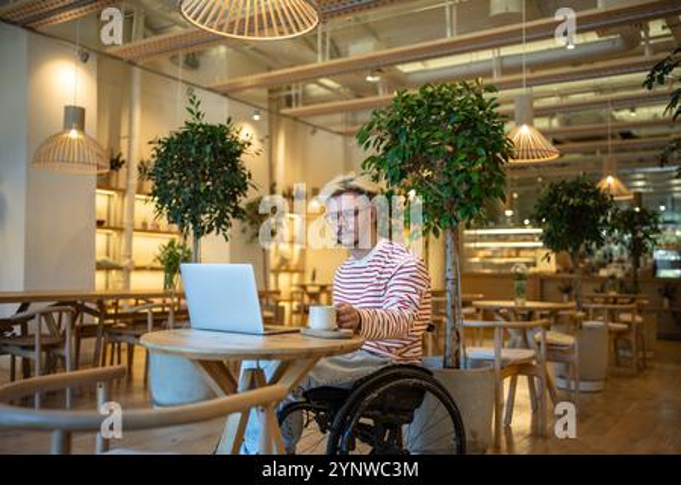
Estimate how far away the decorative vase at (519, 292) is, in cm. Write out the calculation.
Opposite edges: (519, 276), (519, 305)
Physical size ≈ 24.1 cm
Apparent size = 305 - 276 = 29 px
Focal length ≈ 640 px
Depth = focal length * physical size / apparent size = 640 * 24.1 / 29 = 531.9 cm
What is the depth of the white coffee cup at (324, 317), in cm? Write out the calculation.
Opposite edges: (307, 317), (336, 317)
Physical size ≈ 9.2 cm
Apparent size = 336 - 307 = 29 px
Depth = focal length * physical size / apparent size = 640 * 9.2 / 29 = 203.0 cm
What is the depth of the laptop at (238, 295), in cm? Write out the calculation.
Opposite edges: (191, 328), (297, 328)
Physical size ≈ 33.8 cm
Apparent size = 297 - 191 = 106 px
Depth = focal length * physical size / apparent size = 640 * 33.8 / 106 = 204.1 cm
